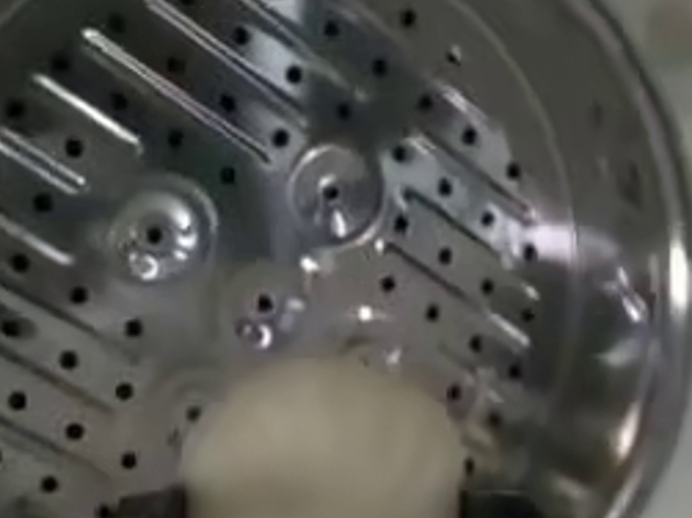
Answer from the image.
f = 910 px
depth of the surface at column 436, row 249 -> 14.9 in.
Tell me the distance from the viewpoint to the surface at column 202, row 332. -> 13.7 in.
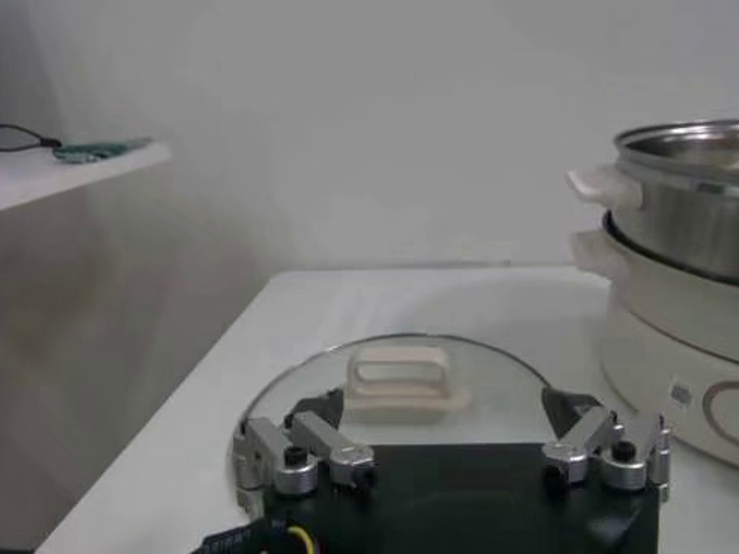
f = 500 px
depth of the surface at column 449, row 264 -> 29.8 in.
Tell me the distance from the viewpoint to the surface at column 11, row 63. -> 29.8 in.
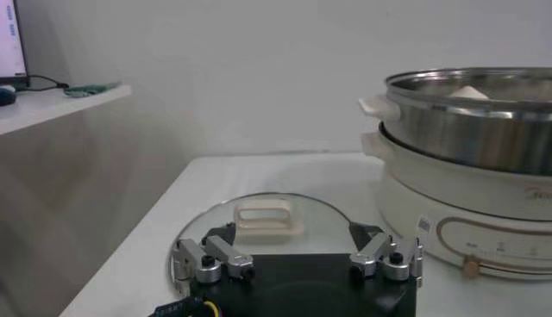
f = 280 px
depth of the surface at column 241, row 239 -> 17.6 in.
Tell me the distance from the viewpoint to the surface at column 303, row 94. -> 27.7 in.
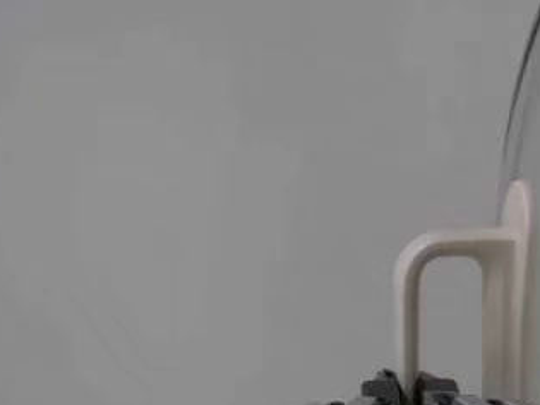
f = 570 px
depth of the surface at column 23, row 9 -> 21.9 in.
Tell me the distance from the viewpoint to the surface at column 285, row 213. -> 20.4 in.
